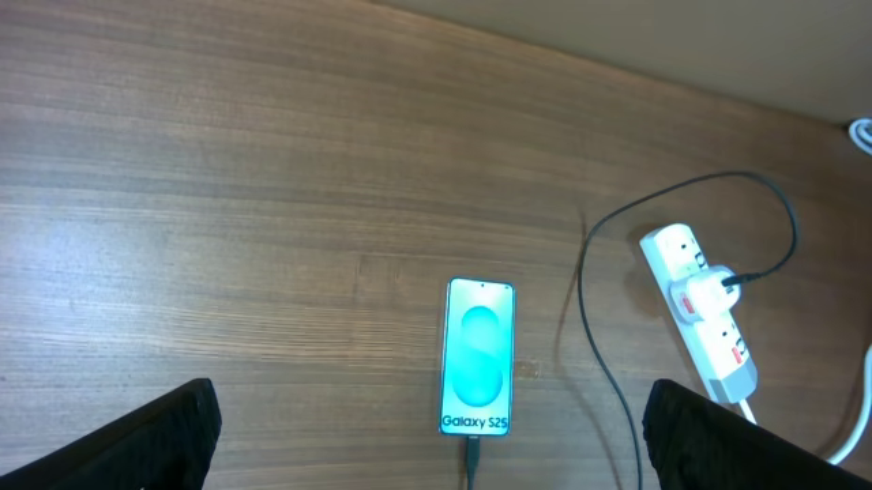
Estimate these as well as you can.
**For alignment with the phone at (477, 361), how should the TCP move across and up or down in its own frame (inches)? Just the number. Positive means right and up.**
1.5, -8.3

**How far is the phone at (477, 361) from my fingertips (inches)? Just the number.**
13.3

